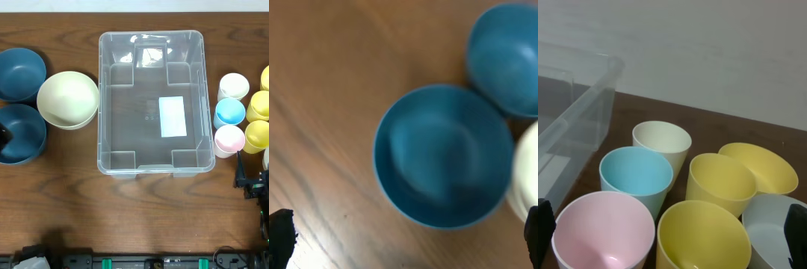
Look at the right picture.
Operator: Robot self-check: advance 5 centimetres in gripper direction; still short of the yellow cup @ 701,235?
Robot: Yep
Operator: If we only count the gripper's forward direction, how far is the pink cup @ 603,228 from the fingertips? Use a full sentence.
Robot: The pink cup @ 603,228 lies ahead of the gripper tips, along the gripper axis, by 10 centimetres.
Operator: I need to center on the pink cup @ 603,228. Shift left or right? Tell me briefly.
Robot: Measured against the claw, the pink cup @ 603,228 lies left.
